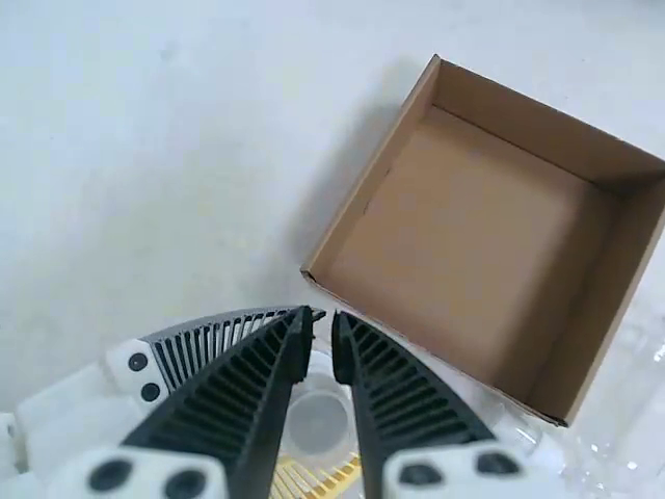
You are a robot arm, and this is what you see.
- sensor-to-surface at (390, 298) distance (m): 0.29
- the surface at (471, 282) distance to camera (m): 0.29
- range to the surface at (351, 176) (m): 0.31
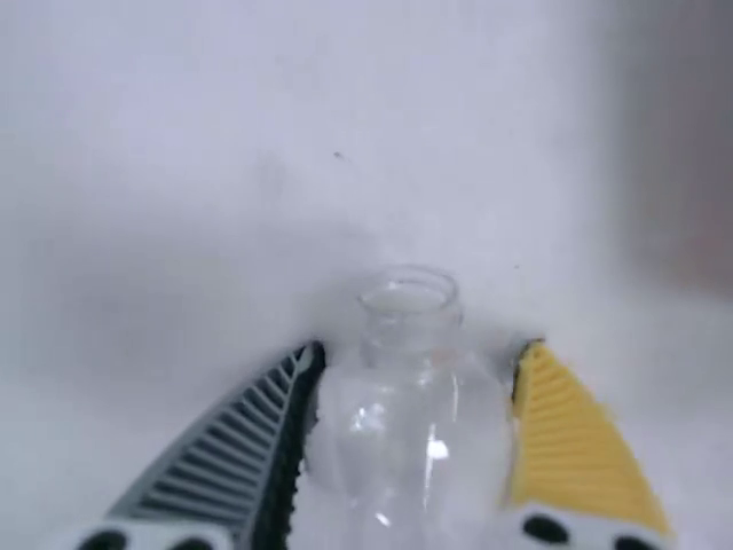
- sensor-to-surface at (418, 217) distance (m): 0.10
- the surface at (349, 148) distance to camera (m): 0.10
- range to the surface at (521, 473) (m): 0.11
